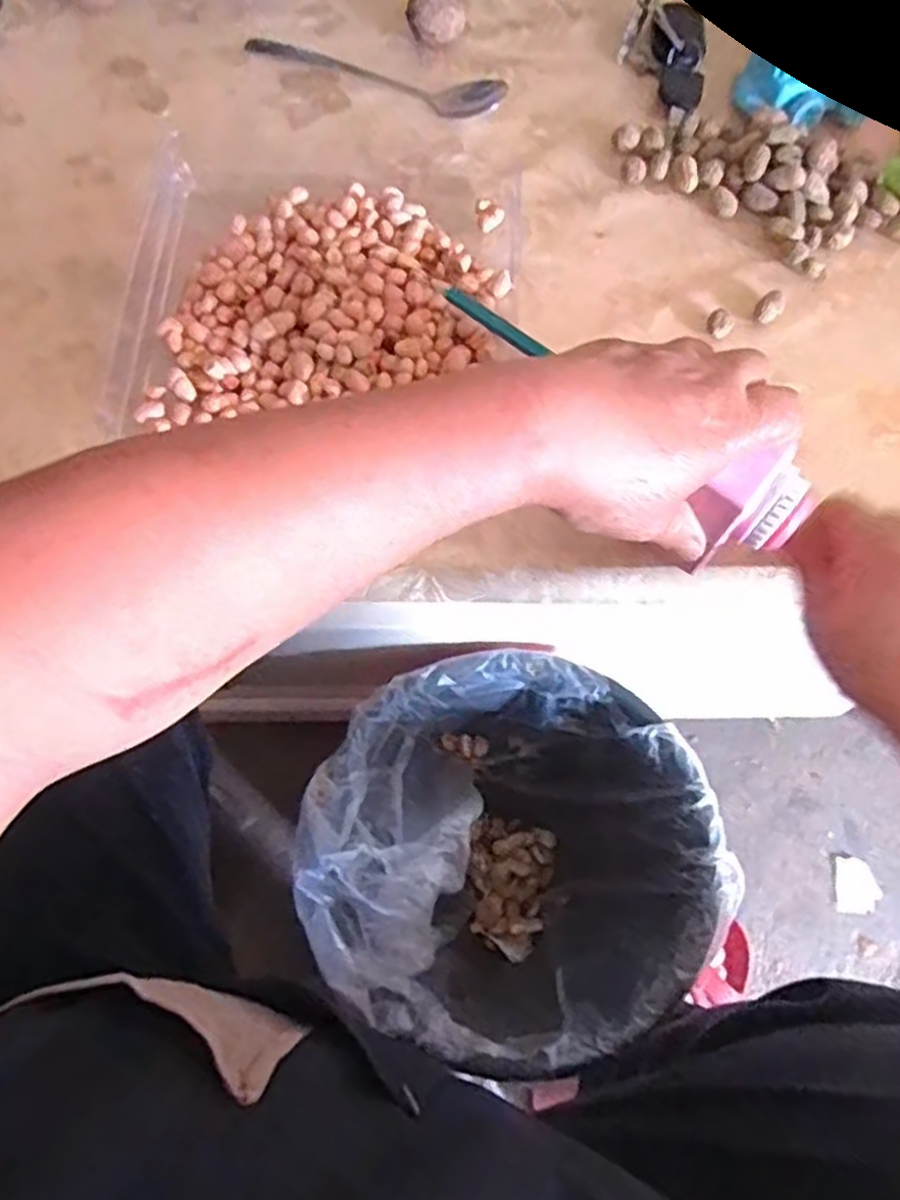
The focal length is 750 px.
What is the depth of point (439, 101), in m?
0.466
